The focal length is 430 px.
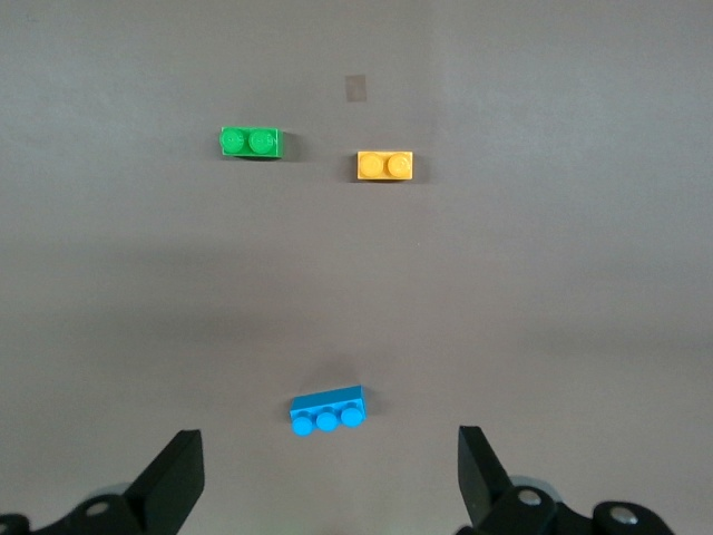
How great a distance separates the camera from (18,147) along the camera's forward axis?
1.695 ft

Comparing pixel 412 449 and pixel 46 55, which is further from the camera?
pixel 412 449

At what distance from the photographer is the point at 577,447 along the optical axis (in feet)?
2.00

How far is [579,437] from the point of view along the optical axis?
0.61 m

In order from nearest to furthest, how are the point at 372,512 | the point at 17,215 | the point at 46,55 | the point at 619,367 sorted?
the point at 46,55, the point at 17,215, the point at 619,367, the point at 372,512

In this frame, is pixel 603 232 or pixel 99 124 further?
pixel 603 232

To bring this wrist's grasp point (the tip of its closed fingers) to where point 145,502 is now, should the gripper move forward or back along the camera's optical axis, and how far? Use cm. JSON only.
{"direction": "back", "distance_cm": 5.1}

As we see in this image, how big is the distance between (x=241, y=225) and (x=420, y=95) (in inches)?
10.58

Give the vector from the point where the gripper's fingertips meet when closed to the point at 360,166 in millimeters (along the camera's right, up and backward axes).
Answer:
(11, 180, -316)

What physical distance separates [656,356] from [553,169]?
296mm

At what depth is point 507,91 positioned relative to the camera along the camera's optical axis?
50.9 centimetres

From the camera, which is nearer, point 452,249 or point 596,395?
point 452,249

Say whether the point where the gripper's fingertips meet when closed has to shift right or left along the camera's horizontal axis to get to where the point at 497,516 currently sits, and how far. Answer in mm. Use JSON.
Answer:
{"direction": "right", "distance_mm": 42}

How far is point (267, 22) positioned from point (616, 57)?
40.8 centimetres

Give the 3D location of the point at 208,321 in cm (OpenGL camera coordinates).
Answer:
(-19.9, -6.5, -56.7)

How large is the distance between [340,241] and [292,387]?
0.21 m

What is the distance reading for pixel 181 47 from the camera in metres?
0.50

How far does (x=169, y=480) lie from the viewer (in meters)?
0.12

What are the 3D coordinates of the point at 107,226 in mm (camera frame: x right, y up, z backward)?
(-317, 57, -538)

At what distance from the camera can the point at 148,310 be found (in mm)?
562

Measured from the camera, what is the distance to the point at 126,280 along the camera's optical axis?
554mm

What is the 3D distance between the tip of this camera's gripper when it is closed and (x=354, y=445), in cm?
47.9

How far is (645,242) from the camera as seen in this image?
0.55 meters

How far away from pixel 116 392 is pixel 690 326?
0.78 metres

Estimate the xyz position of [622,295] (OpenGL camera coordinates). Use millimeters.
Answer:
(345, -31, -563)

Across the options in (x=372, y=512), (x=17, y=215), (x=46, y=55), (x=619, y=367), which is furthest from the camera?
(x=372, y=512)

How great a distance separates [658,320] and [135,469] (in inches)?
29.69
